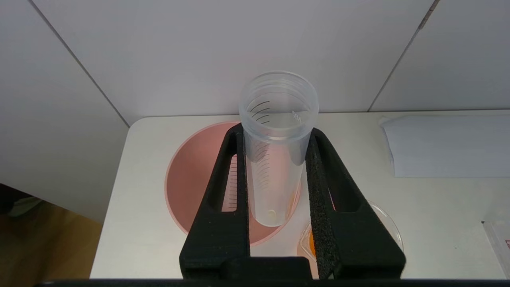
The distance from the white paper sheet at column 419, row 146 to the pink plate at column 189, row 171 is 33.4 cm.
